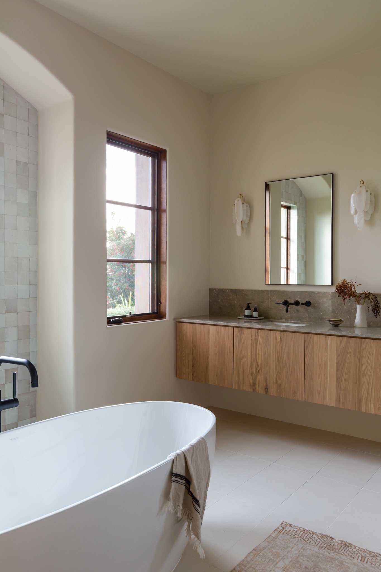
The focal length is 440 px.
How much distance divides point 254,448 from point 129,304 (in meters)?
1.52

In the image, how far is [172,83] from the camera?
395 cm

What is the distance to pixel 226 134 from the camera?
4.30 m

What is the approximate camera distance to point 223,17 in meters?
3.04

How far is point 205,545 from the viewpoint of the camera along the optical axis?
7.11ft

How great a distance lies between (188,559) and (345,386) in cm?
157

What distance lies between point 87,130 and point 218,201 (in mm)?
1609

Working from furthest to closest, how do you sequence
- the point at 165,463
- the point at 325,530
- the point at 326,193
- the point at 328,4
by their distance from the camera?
the point at 326,193 → the point at 328,4 → the point at 325,530 → the point at 165,463

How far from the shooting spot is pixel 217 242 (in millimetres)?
4383

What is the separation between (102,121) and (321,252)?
2045 millimetres

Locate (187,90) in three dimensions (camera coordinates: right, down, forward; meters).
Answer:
(-0.03, -1.84, 4.12)

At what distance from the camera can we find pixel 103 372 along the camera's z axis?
330cm

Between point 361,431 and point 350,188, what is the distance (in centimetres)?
196

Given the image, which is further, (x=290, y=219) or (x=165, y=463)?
(x=290, y=219)

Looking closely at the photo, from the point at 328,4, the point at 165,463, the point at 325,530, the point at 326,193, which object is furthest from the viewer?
the point at 326,193

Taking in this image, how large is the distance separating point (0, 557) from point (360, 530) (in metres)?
1.83

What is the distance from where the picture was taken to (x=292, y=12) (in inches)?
117

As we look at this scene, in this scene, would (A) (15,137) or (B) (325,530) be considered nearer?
(B) (325,530)

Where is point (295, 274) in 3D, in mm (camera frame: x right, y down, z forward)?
(918, -104, 3822)

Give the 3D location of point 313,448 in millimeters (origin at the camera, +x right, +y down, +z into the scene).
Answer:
(934, 1235, 3328)

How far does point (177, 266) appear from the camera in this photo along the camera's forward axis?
4.02m

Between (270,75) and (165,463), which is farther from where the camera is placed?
(270,75)

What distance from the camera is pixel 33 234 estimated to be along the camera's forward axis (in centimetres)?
328
